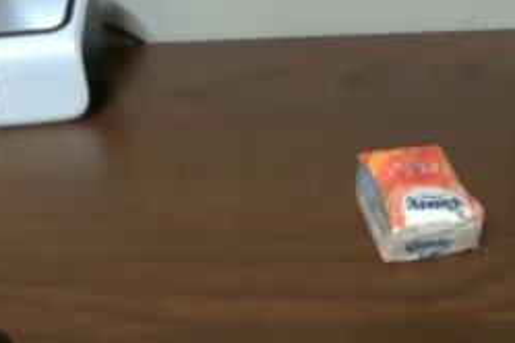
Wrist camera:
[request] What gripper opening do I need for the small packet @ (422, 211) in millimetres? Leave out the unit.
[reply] 61
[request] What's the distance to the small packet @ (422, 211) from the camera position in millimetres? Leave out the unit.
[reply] 352
